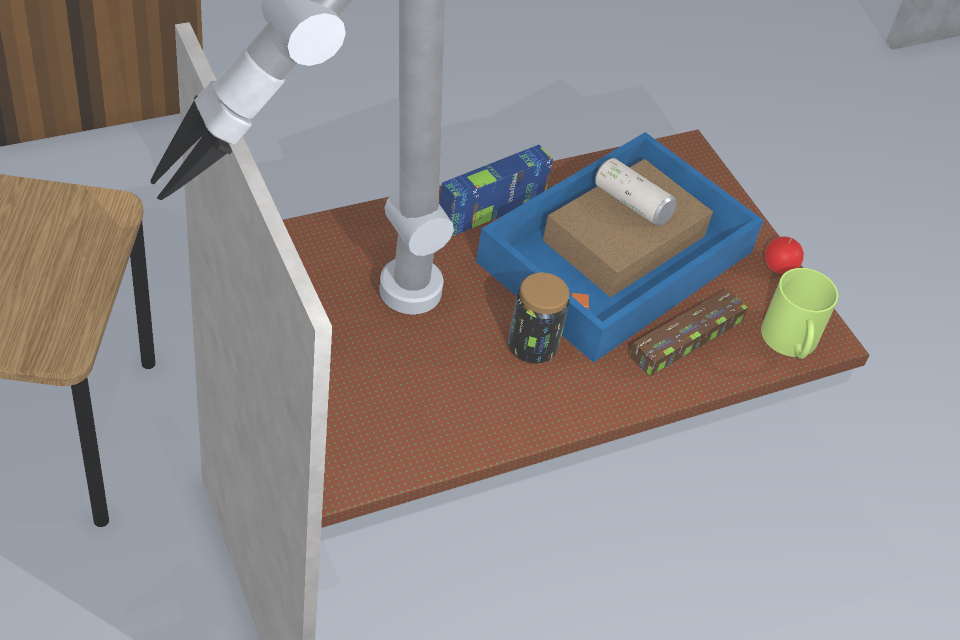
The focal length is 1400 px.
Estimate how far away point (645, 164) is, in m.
2.314
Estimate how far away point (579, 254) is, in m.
2.195
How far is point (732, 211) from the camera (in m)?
2.265
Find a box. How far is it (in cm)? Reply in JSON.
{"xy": [623, 233], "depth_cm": 220.0}
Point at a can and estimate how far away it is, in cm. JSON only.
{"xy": [635, 191], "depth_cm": 220.8}
